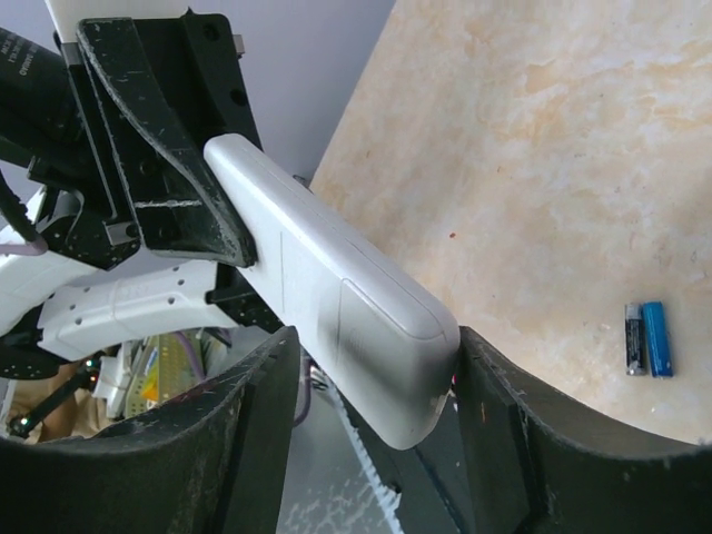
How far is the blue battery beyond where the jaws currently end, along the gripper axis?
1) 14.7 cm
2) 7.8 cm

2

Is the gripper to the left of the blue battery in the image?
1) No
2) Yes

2

